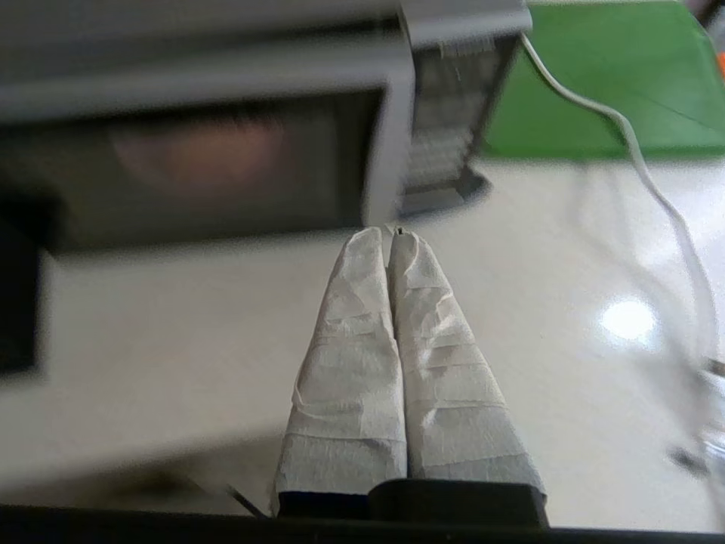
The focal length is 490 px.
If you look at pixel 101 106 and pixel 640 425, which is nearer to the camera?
pixel 101 106

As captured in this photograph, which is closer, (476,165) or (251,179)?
(251,179)

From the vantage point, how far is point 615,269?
0.619 meters

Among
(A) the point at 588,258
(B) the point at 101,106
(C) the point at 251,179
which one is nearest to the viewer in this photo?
(B) the point at 101,106

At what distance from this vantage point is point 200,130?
1.305ft

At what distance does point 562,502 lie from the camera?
50.9cm

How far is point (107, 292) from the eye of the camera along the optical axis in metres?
0.575

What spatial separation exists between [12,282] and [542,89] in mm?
757

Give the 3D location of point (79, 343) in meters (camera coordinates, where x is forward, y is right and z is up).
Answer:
(0.548, -0.330, -0.083)

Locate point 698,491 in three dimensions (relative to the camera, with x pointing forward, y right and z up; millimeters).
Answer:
(519, 348, -228)

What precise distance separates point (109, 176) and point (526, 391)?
48.6cm

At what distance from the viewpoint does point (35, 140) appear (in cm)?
37.4

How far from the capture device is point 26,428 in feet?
1.657

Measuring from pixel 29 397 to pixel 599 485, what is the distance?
62.5 cm

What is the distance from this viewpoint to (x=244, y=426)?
51.8 centimetres

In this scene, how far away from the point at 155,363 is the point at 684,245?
2.181 feet

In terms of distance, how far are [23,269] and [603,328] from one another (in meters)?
0.710

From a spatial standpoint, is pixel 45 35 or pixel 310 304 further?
pixel 310 304

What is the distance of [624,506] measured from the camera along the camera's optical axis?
51.1 centimetres

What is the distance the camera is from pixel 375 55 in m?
0.367

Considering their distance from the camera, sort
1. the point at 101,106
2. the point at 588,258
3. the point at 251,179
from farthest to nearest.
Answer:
the point at 588,258, the point at 251,179, the point at 101,106

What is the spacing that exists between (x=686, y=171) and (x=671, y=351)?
26.8 cm

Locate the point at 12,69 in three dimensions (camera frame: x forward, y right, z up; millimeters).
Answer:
(354, -267, 155)
